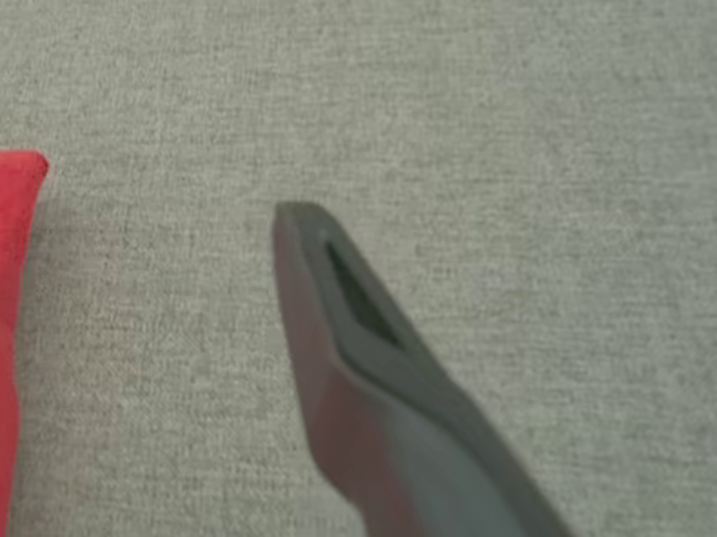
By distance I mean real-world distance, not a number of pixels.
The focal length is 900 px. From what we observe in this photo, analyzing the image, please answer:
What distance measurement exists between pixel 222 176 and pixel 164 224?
1.9 centimetres

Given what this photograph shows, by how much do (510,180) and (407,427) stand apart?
13.8cm

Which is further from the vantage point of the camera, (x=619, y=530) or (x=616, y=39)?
(x=616, y=39)

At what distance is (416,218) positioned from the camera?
0.678 feet

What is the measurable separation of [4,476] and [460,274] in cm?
9.9

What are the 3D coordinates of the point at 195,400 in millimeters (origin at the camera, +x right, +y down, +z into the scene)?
(-31, 26, 178)

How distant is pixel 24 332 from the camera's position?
18.4 cm

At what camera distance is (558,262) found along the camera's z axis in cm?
20.2

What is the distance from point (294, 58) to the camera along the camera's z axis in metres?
0.236

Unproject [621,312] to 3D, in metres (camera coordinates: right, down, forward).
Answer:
(0.047, 0.008, 0.196)

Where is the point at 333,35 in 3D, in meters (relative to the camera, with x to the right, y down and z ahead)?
(-0.006, -0.061, 0.242)

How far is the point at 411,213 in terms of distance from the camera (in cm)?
20.7

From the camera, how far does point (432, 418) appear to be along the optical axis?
0.274ft

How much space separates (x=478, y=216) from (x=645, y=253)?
0.031 meters

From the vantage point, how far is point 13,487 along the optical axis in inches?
6.52

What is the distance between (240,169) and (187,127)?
0.020 metres

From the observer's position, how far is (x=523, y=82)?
233mm

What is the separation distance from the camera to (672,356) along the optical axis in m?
0.191

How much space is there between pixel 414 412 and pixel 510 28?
0.180 meters
